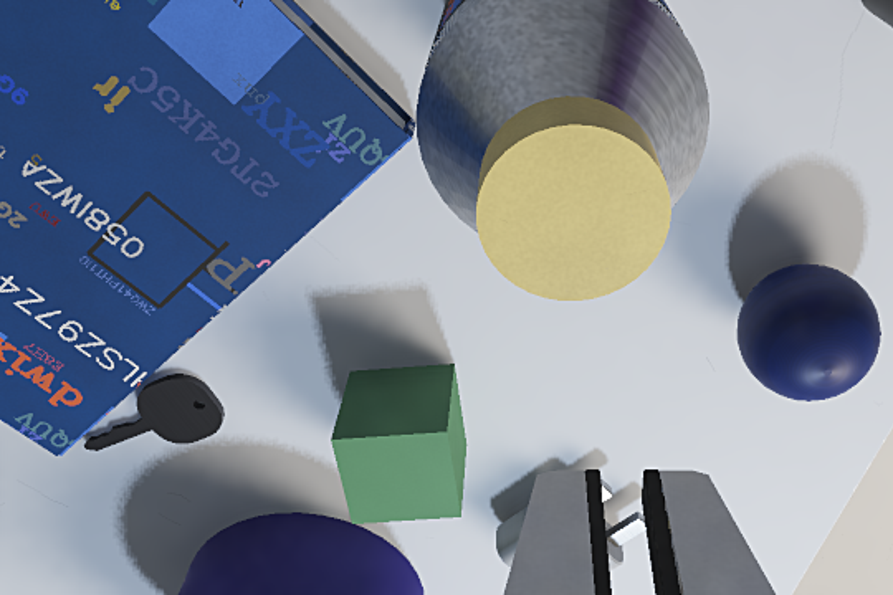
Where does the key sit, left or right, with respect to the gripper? left
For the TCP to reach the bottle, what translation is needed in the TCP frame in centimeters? left by 1; up by 3; forward by 4
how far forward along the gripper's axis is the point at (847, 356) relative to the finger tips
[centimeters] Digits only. 13
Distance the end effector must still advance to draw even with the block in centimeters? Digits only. 14
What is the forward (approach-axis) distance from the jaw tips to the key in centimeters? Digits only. 17
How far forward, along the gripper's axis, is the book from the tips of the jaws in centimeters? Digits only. 16
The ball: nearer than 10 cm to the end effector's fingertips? no
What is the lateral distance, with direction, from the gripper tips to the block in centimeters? left by 5
